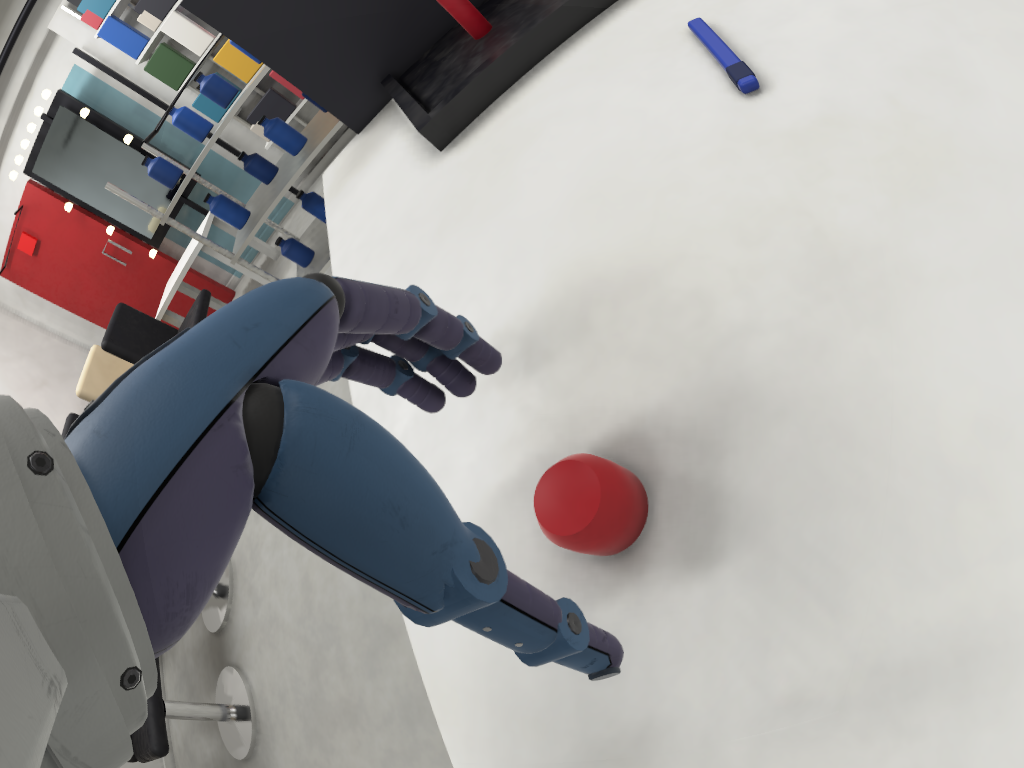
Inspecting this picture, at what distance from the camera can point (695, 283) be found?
0.768 ft

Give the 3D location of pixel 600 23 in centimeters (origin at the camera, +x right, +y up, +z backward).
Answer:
(9.1, 37.0, -39.5)

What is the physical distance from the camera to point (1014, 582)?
97 mm

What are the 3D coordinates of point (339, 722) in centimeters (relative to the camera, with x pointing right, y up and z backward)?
(-58.3, -114.3, -128.2)

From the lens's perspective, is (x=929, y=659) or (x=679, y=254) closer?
(x=929, y=659)

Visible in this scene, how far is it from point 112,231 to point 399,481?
429.0 cm

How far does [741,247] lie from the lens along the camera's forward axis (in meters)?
0.22

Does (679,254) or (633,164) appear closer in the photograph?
(679,254)

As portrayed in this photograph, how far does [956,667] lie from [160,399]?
0.24m

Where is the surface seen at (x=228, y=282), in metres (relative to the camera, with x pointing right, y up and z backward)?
(-2.619, 0.938, -3.874)

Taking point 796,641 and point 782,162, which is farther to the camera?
point 782,162

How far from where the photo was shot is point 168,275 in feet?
11.04

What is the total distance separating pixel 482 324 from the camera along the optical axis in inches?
12.70

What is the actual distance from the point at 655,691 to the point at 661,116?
34.4 centimetres

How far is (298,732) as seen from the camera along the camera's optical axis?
1.38 m

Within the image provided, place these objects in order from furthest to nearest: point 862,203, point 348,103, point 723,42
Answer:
point 348,103
point 723,42
point 862,203

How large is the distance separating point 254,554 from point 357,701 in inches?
40.55

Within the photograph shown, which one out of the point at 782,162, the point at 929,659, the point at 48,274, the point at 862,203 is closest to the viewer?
the point at 929,659

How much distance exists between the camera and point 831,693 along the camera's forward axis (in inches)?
5.07

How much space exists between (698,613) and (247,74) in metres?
3.60

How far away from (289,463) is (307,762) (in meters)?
1.99

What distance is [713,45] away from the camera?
274 mm

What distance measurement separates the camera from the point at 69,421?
2.01 m
